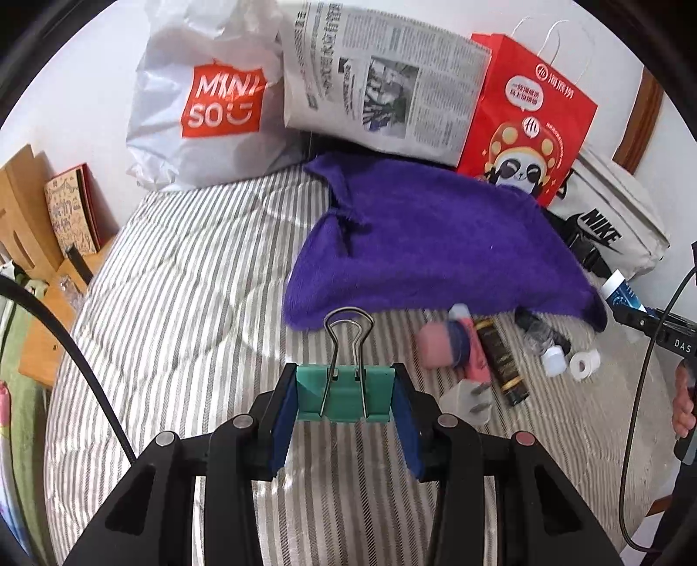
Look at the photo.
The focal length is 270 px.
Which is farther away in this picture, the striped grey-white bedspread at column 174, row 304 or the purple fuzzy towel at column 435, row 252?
The purple fuzzy towel.

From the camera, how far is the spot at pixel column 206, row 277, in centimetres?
20.3 cm.

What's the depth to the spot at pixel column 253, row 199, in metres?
0.277 m.

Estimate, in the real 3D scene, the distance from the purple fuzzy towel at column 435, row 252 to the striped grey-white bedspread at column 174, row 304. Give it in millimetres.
244 mm.

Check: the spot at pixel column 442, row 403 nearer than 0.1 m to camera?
No.

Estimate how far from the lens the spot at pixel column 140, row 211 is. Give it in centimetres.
24.4 cm.

